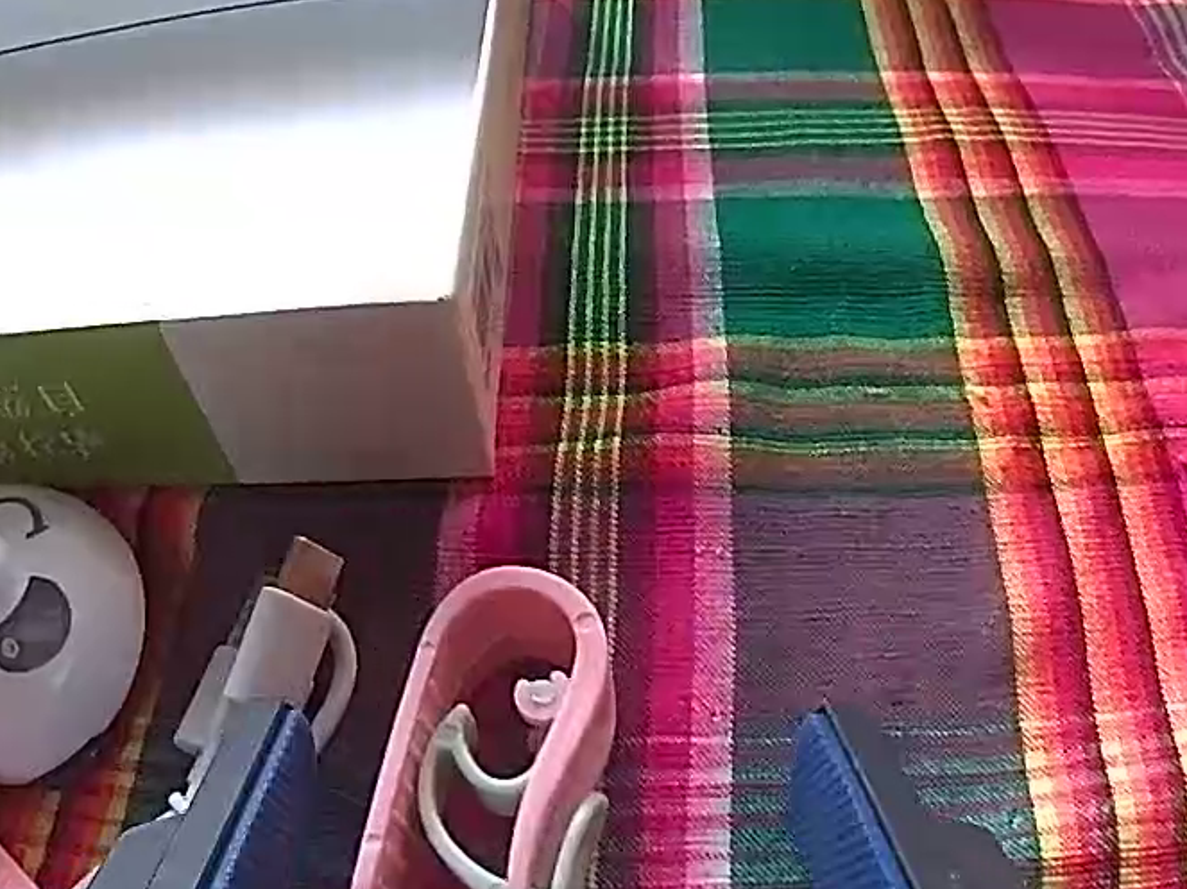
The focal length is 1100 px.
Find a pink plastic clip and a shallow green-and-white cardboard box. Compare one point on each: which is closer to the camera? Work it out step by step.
Pink plastic clip: pixel (516, 618), depth ≈ 13.0 cm
Shallow green-and-white cardboard box: pixel (149, 188), depth ≈ 20.6 cm
Depths: 13.0 < 20.6
Answer: pink plastic clip
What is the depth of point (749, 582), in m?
0.141
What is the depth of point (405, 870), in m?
0.114
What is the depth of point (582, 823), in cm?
11.7
